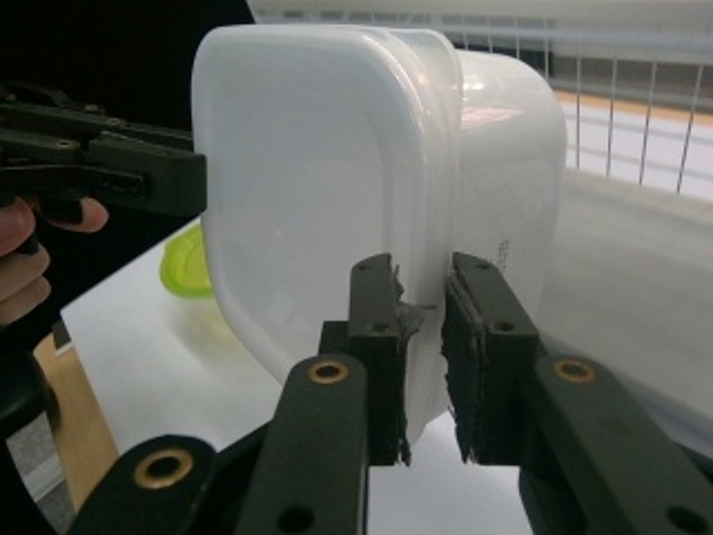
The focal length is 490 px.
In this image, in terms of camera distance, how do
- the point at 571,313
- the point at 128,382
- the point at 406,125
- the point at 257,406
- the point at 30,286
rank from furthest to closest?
1. the point at 128,382
2. the point at 257,406
3. the point at 571,313
4. the point at 30,286
5. the point at 406,125

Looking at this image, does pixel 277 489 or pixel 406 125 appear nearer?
pixel 277 489

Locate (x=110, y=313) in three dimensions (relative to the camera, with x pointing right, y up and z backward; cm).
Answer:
(-22.9, -4.3, -46.1)

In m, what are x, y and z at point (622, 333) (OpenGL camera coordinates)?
(0.151, -0.037, -0.268)

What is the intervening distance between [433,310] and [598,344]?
0.200 m

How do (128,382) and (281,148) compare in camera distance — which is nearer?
(281,148)

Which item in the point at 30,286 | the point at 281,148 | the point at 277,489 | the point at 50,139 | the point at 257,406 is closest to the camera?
the point at 277,489

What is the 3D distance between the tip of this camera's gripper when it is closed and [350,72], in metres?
0.055

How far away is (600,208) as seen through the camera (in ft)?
1.121

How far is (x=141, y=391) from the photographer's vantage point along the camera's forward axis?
0.375 metres

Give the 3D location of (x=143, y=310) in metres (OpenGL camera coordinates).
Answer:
(-0.192, -0.039, -0.447)

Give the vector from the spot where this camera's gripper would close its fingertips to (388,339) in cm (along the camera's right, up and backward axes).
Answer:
(-0.9, -0.5, 3.7)

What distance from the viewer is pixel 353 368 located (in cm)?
6.9

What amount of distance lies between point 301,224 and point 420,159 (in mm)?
74

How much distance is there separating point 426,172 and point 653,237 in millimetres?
275

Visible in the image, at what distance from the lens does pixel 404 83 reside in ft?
0.329

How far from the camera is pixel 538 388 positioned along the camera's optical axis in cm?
6.8

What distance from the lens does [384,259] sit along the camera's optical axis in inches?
4.30

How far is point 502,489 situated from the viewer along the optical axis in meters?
0.245

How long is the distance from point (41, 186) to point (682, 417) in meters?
0.301

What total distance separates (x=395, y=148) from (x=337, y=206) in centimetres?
4.1

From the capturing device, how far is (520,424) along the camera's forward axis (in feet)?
0.249

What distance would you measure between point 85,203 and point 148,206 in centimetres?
5.3

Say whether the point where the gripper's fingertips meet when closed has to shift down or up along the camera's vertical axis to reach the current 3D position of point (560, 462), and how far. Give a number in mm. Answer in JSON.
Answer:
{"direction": "down", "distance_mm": 17}

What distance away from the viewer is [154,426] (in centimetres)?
34.6

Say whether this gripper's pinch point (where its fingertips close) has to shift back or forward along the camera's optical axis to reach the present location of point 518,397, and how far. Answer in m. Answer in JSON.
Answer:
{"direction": "back", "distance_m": 0.036}

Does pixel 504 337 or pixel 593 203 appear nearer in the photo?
pixel 504 337
